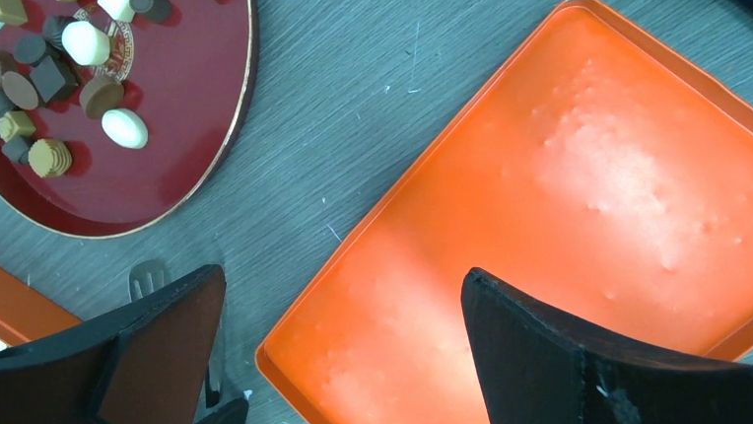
- nearest fingertip candidate the orange box seen at x=586, y=187 vs the chocolate seen at x=102, y=94: The orange box
- the red plate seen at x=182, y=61 along-axis distance ahead of gripper: 0.216 m
- the red plate lateral side vs the fingertips: Left
